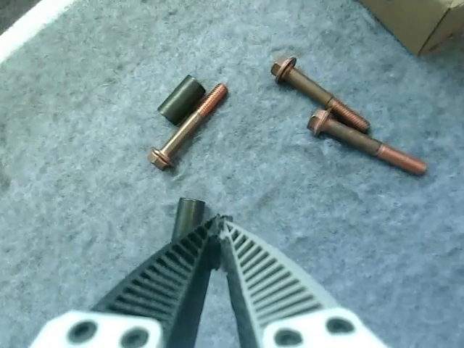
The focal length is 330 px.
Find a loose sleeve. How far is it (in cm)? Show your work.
Location: (182, 98)
Edge pixels: (167, 119), (199, 82)
Size in pixels = sqrt((199 - 167)^2 + (119 - 82)^2) = 49 px
Real size ≈ 3.5 cm
Distance from the camera = focal length * real size / size in pixels = 330 * 3.5 / 49 = 23.6 cm
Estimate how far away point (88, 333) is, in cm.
7.4
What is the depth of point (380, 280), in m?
0.195
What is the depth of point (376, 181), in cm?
20.6
